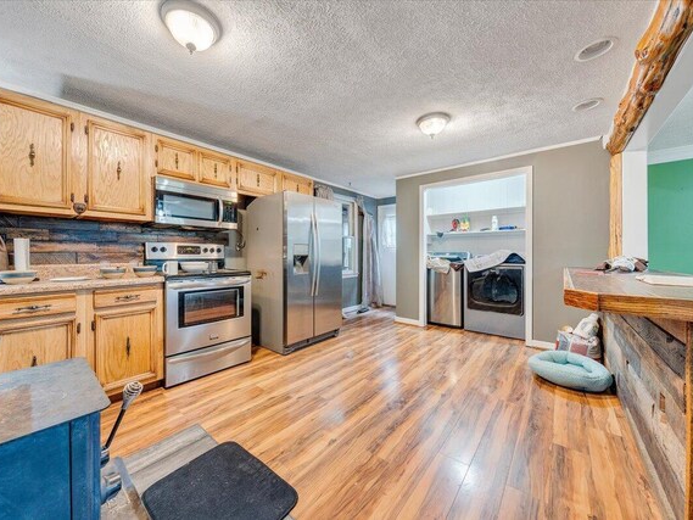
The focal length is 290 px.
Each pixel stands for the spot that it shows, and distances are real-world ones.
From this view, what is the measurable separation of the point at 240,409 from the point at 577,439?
2.19 meters

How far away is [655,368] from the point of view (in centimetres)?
142

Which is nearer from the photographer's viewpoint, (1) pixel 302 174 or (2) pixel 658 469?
(2) pixel 658 469

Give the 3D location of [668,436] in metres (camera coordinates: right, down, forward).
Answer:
(1.36, 0.75, 1.29)

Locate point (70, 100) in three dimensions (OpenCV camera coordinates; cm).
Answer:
(-223, -128, 223)

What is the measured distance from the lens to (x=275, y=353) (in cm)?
323

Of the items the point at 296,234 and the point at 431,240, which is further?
the point at 431,240

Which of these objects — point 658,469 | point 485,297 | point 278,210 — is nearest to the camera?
point 658,469

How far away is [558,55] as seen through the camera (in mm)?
1874

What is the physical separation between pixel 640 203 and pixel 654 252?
1500mm

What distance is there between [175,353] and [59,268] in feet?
3.75

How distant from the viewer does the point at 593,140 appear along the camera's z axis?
3.24m

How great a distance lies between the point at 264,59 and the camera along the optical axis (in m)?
1.82

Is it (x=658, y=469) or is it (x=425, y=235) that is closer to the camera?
(x=658, y=469)

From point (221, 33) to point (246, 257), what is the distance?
96.1 inches

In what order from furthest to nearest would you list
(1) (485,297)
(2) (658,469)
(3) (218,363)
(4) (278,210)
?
1. (1) (485,297)
2. (4) (278,210)
3. (3) (218,363)
4. (2) (658,469)

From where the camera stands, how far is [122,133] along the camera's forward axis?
235cm

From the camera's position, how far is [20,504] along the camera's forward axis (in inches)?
21.9

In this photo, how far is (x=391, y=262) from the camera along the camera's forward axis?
6207mm

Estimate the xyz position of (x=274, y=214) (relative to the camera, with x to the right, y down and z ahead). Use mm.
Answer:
(-814, -507, 3209)

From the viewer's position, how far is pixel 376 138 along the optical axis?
10.3ft

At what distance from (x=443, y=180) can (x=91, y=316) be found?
4239mm

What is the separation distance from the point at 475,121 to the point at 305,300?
99.5 inches
